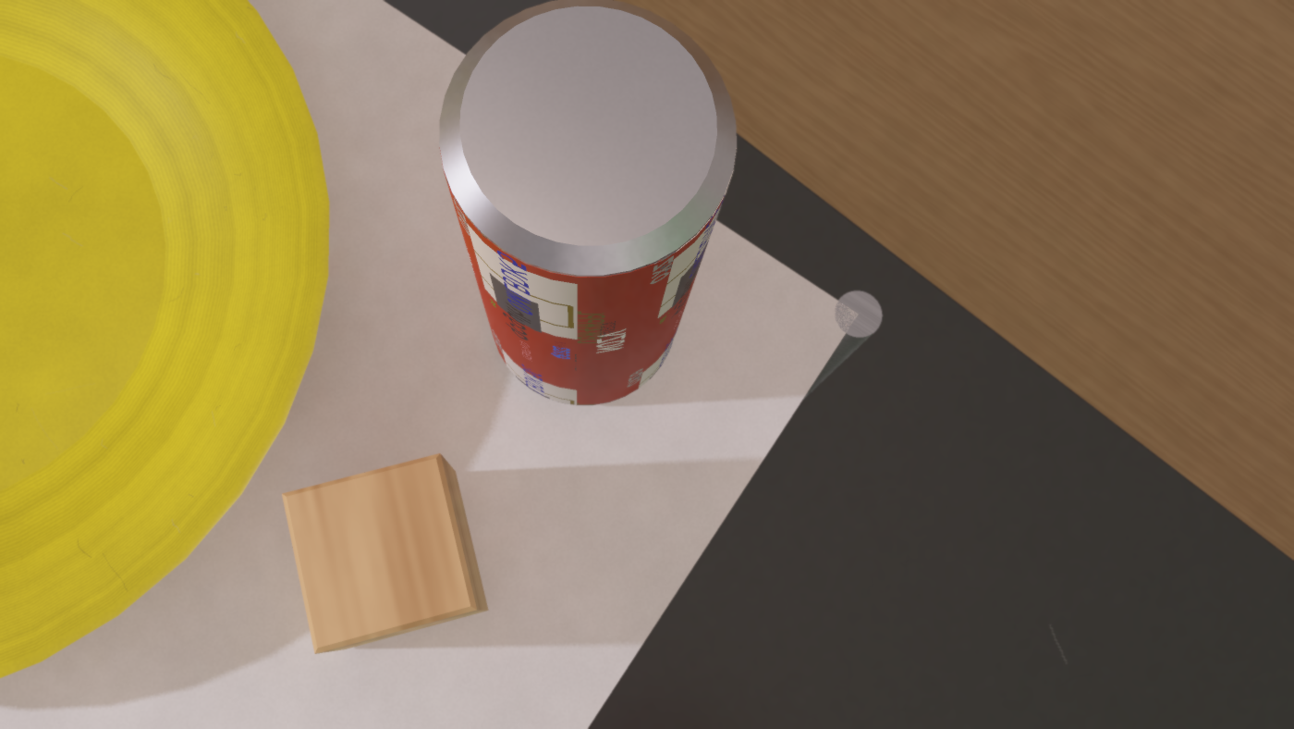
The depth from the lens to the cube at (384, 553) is 27.3 cm.
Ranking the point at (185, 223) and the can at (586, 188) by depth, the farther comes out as the point at (185, 223).
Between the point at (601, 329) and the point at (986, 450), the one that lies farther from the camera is the point at (986, 450).
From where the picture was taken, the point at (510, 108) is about 19.8 cm away.
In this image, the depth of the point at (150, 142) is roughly 32.7 cm.
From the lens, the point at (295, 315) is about 30.2 cm away.
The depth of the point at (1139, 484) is 54.8 cm.
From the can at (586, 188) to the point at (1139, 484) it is 43.9 cm.
